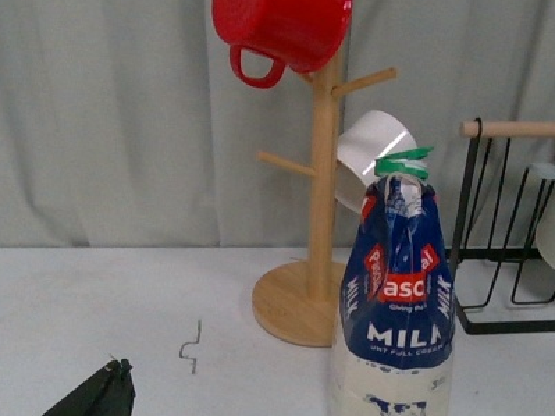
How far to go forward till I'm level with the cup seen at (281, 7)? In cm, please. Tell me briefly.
The cup seen at (281, 7): 28.9 centimetres.

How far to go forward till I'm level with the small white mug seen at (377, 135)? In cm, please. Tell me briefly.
The small white mug seen at (377, 135): 37.8 centimetres.

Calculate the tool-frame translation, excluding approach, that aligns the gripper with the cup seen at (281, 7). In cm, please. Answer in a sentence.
The in-plane displacement from the gripper axis to the cup seen at (281, 7) amounts to 1.9 centimetres to the left and 2.8 centimetres up.

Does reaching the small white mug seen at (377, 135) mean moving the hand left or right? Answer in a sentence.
It's right for the small white mug seen at (377, 135).

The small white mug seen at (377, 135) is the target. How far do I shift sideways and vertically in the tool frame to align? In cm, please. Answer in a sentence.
The alignment correction needed for the small white mug seen at (377, 135) in the tool frame is 5.8 centimetres to the right and 8.3 centimetres down.

